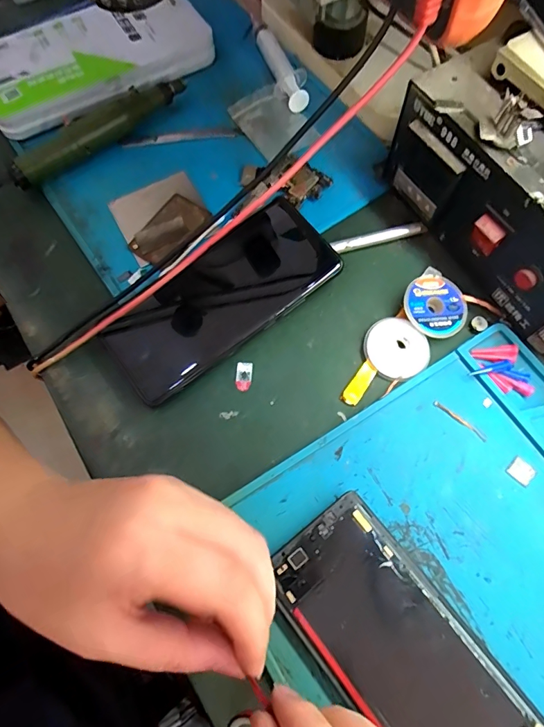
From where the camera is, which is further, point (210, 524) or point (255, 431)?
point (255, 431)

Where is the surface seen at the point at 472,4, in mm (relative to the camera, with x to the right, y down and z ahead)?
(83, -147, 176)

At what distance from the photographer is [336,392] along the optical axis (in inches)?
10.83

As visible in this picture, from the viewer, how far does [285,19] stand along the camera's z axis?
384mm

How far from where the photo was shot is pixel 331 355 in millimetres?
286

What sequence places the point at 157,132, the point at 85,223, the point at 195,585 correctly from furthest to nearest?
the point at 157,132
the point at 85,223
the point at 195,585

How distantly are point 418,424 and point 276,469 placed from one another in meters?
0.097

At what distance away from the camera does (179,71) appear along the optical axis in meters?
0.373

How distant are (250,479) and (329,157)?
0.263 metres

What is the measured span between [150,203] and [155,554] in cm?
27.1

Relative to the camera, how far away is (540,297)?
0.816 ft

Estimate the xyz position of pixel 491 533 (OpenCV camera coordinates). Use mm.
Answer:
(131, 101, 237)

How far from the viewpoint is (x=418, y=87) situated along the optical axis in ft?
0.834

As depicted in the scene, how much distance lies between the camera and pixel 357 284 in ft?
1.002

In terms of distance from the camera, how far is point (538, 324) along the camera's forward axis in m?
0.263

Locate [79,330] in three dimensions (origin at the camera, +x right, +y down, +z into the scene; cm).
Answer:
(-12.9, -2.1, 28.0)

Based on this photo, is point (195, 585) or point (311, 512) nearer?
point (195, 585)

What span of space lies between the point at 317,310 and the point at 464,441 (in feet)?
0.434

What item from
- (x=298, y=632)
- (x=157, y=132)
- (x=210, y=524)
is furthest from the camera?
(x=157, y=132)

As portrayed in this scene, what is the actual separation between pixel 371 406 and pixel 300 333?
7.2cm

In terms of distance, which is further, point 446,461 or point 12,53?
point 12,53

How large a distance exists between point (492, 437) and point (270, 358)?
0.154 metres

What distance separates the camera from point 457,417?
26.4 centimetres
